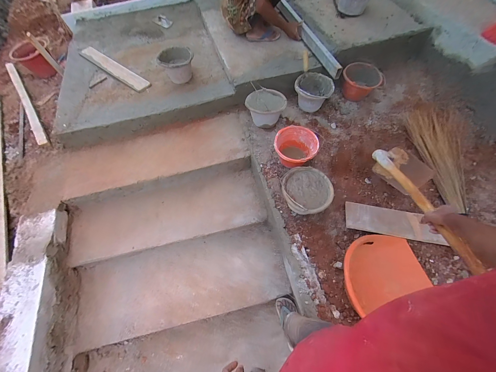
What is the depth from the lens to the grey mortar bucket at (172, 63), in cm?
161.1
